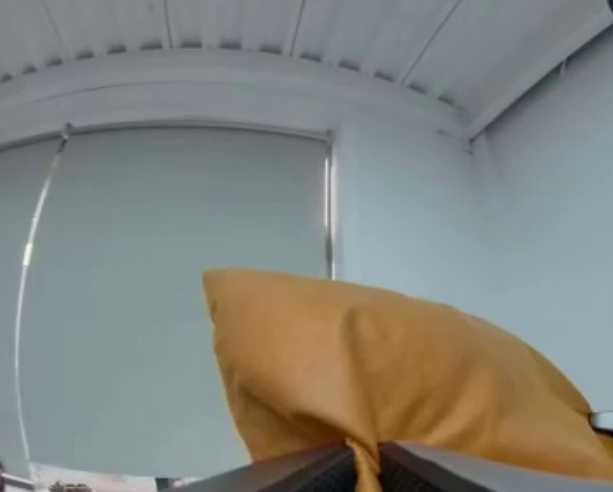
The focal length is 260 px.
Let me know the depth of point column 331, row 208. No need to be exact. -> About 153 cm.
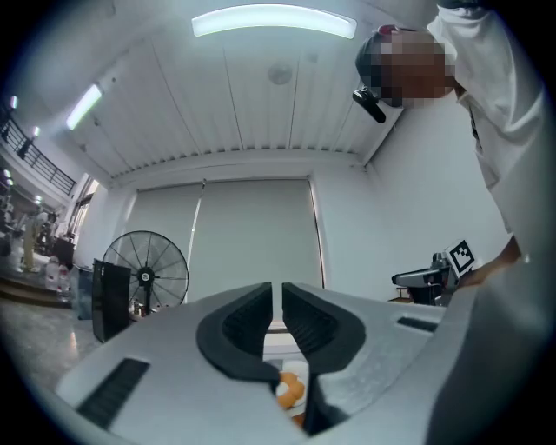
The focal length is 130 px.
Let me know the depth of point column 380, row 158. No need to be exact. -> About 168 cm.
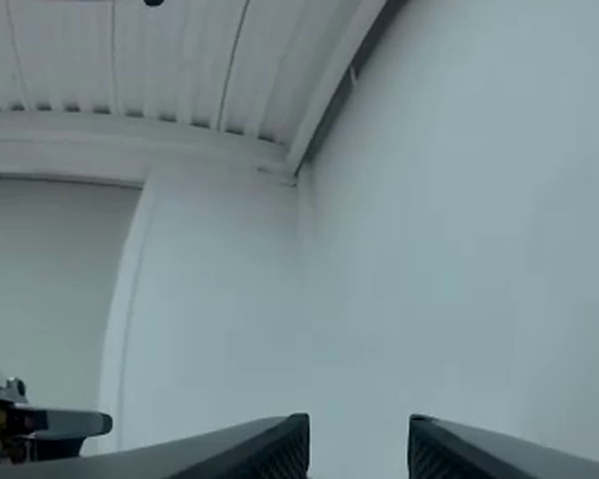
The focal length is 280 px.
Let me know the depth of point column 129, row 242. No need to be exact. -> About 153 cm.
